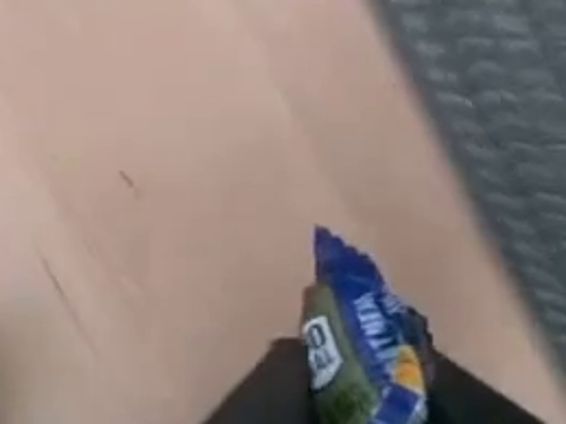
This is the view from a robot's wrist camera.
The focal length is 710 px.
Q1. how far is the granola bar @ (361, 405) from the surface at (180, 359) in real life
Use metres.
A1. Best guess: 0.063 m.

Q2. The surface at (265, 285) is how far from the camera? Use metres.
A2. It's 0.136 m away.

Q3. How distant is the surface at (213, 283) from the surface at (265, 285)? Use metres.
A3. roughly 0.010 m

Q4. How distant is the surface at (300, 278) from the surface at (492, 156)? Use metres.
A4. approx 0.042 m

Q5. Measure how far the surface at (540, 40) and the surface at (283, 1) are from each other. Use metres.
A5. That's roughly 0.046 m.

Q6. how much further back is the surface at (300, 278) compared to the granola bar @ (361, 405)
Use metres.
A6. Roughly 0.050 m.

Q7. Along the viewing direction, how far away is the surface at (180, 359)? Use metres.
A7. Approximately 0.140 m.

